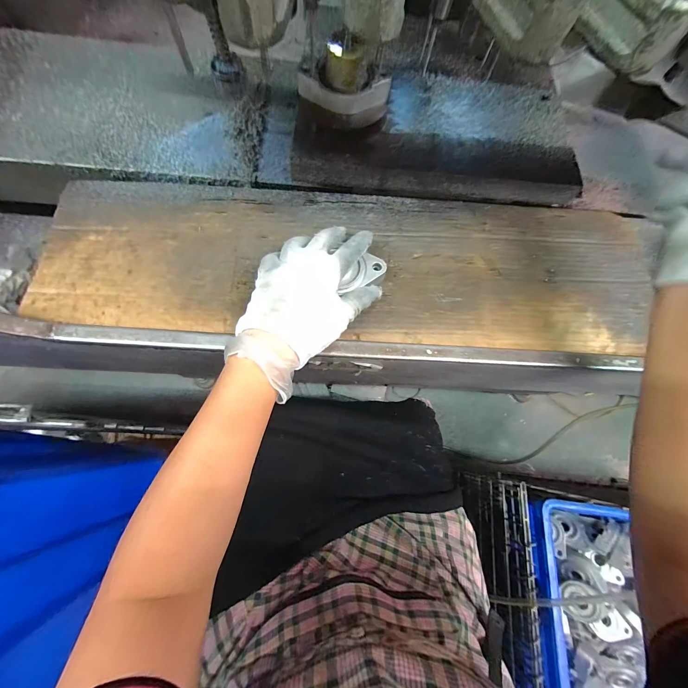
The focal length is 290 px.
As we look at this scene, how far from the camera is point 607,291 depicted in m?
0.334

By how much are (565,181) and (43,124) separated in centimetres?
68.8

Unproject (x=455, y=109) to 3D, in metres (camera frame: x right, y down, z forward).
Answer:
(0.143, -0.299, 0.370)

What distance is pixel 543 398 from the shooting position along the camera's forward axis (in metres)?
1.167

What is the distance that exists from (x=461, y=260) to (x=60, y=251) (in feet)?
1.477

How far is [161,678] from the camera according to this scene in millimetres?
189

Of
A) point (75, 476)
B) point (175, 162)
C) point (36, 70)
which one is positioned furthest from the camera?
point (36, 70)

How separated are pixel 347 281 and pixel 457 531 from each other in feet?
1.471

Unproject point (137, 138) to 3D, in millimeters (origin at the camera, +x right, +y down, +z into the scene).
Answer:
(-280, -279, 394)

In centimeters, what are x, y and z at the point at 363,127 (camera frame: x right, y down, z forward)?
(2.3, -25.4, 34.0)

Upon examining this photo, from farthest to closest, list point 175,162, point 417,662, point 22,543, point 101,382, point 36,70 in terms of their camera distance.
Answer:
point 101,382 > point 36,70 > point 175,162 > point 22,543 > point 417,662

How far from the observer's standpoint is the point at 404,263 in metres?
0.337

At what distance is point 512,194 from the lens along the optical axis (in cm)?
35.5

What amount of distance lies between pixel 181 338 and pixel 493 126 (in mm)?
447

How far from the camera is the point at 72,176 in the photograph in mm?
388

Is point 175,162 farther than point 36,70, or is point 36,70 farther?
point 36,70

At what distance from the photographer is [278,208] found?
346mm

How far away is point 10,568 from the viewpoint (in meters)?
0.263

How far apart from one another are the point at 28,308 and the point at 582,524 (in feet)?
3.370

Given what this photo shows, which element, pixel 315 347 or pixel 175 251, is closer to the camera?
pixel 315 347

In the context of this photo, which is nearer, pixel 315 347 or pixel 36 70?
pixel 315 347

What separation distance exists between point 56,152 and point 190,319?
325 mm

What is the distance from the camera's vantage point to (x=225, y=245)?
1.093 ft
